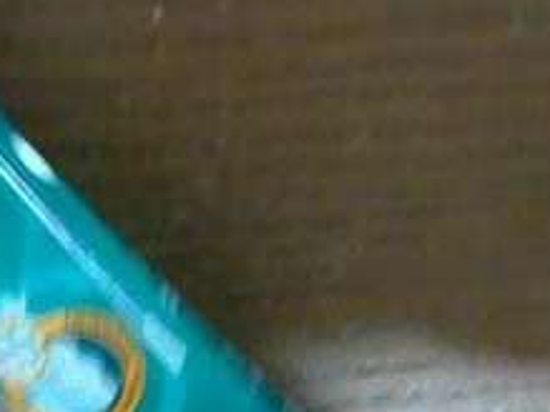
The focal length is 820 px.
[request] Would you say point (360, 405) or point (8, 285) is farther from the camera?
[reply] Point (360, 405), I'd say.
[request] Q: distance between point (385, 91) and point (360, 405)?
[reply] 4.2 cm or so.
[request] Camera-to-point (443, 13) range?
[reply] Around 10.2 cm.
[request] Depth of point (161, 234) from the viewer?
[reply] Maybe 10.5 cm.
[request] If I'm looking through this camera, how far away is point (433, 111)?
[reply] I'd estimate 10.4 cm.
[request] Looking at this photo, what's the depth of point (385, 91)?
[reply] I'd say 10.3 cm.
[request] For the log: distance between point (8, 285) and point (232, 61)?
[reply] Close to 3.8 cm.
